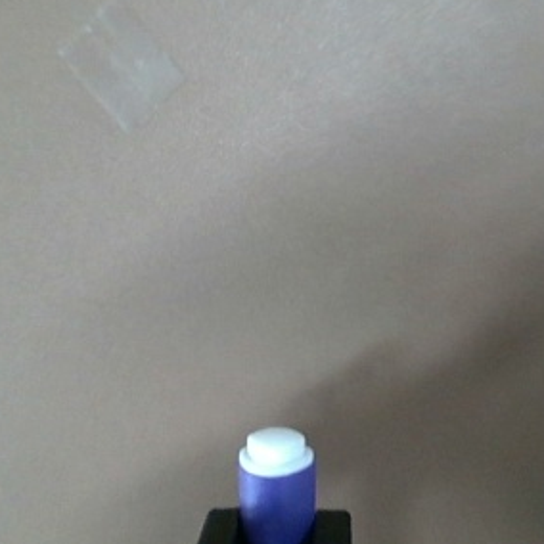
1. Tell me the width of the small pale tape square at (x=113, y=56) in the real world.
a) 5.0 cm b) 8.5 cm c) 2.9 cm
c
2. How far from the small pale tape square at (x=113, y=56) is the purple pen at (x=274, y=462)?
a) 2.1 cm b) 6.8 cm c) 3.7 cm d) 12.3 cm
d
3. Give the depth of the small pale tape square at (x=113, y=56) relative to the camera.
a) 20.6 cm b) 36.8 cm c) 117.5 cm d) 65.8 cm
a
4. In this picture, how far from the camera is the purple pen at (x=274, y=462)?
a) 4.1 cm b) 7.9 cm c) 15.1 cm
c
